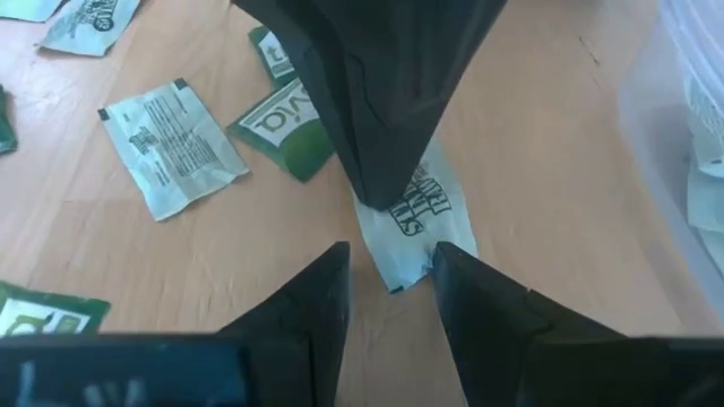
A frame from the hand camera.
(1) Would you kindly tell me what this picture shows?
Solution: A dark gripper reaches down to a small pale packet on a light wooden surface, with other pale and green packets scattered nearby and a translucent container at the right edge.
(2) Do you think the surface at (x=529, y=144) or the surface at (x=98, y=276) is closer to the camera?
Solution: surface at (x=98, y=276)
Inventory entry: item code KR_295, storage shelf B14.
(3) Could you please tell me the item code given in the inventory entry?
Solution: The item code is KR_295.
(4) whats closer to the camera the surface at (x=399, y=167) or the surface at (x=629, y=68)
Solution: surface at (x=399, y=167)
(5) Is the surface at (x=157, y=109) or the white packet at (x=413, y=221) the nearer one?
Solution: white packet at (x=413, y=221)
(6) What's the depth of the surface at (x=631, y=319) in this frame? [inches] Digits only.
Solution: 4.0
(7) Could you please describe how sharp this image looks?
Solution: Slightly soft and blurry
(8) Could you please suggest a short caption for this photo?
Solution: Gripper reaching for a small packet
